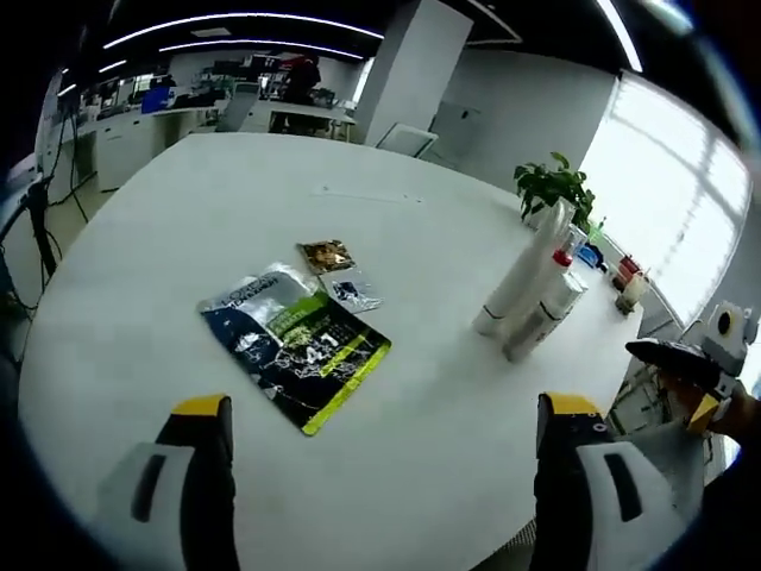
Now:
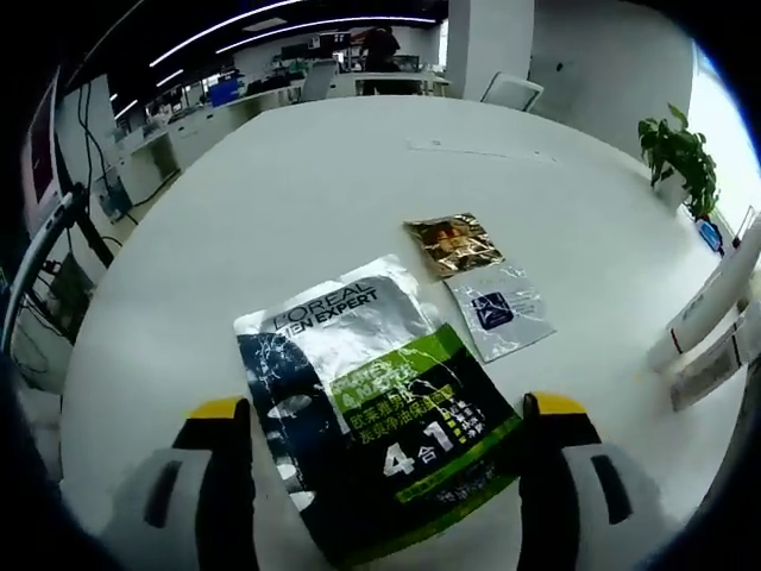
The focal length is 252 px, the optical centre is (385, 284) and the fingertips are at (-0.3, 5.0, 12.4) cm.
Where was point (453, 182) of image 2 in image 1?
[332, 219]
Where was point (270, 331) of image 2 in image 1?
[222, 306]
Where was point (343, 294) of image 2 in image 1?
[259, 282]
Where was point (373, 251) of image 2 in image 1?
[276, 259]
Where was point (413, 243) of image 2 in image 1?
[301, 255]
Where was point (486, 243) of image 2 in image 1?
[346, 257]
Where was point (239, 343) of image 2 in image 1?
[203, 316]
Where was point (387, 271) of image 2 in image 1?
[284, 269]
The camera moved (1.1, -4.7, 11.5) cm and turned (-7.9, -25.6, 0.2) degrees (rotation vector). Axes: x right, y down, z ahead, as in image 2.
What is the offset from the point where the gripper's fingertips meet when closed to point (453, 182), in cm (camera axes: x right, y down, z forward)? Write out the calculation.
Match in image 1: (332, 219)
Lens distortion: small
Without the rotation = (332, 219) rotated by (7.9, 25.6, -0.2) degrees = (447, 179)
Shift in x = 447 - 453 = -6 px, too small to triangulate
Depth by eye ≈ 25.7 cm
Right of the camera ≈ 7.6 cm
Down from the camera ≈ -11.4 cm
Offset = (right, down, depth) - fingertips = (7.6, -11.4, 25.7) - (-0.3, 5.0, 12.4) = (7.9, -16.4, 13.3) cm
Between the fingers? no
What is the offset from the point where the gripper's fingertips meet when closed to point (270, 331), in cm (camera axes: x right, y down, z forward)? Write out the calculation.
Match in image 1: (222, 306)
Lens distortion: too large to triangulate
Depth by eye ≈ 14.2 cm
Right of the camera ≈ -7.1 cm
Down from the camera ≈ 2.9 cm
Offset = (right, down, depth) - fingertips = (-7.1, 2.9, 14.2) - (-0.3, 5.0, 12.4) = (-6.8, -2.1, 1.8) cm
Between the fingers? no
